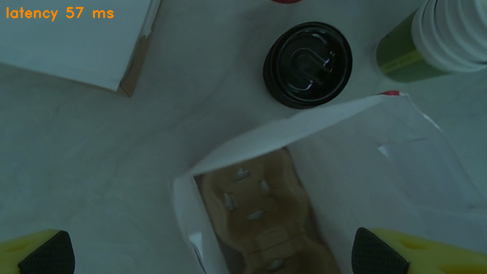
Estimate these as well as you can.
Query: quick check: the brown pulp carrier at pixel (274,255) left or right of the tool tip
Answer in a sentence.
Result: Horizontally, the brown pulp carrier at pixel (274,255) is offset from the gripper to the right.
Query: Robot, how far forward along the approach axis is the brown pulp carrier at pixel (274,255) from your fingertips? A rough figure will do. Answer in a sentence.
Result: The brown pulp carrier at pixel (274,255) lies ahead of the gripper tips, along the gripper axis, by 176mm.
